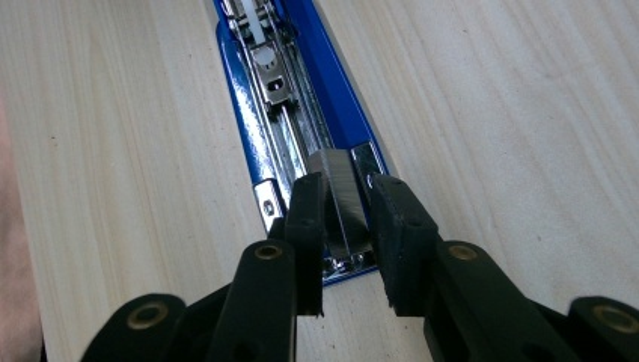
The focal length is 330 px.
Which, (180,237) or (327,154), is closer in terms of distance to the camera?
(327,154)

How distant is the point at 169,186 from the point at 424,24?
143 millimetres

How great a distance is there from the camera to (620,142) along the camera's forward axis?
126 mm

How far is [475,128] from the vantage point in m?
0.137

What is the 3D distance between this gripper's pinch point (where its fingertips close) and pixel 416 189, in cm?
4.3

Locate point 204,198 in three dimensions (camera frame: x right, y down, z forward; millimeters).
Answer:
(-56, 9, 159)

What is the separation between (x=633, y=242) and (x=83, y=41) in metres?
0.278

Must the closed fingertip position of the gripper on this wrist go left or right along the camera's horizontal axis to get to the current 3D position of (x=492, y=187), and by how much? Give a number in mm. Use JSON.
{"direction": "right", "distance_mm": 62}

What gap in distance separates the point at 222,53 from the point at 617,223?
18.1cm

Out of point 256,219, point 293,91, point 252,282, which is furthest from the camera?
point 256,219

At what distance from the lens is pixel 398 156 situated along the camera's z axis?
0.143 meters

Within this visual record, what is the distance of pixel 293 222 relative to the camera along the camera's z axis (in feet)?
0.249

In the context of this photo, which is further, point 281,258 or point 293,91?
point 293,91

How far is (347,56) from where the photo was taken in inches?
5.99

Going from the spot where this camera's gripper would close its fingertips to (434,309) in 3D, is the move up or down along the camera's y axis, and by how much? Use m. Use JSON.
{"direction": "down", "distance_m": 0.021}

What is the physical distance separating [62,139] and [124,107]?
0.139 feet

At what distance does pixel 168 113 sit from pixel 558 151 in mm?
179

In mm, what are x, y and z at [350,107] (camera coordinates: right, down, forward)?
(13, -31, 140)

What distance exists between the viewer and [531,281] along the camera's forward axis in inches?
5.02

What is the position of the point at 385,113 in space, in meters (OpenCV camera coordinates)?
(0.029, -0.030, 0.146)

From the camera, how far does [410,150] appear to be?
142 millimetres

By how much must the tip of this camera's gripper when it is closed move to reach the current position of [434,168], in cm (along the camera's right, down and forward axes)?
(4.0, -1.2, 2.7)

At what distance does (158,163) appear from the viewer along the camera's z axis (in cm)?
16.6

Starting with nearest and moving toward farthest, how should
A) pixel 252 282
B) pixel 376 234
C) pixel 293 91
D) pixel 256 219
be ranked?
pixel 252 282, pixel 376 234, pixel 293 91, pixel 256 219

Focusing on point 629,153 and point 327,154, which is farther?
point 629,153

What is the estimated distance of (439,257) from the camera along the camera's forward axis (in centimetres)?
6.9

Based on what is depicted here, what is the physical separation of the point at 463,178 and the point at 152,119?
0.153 m
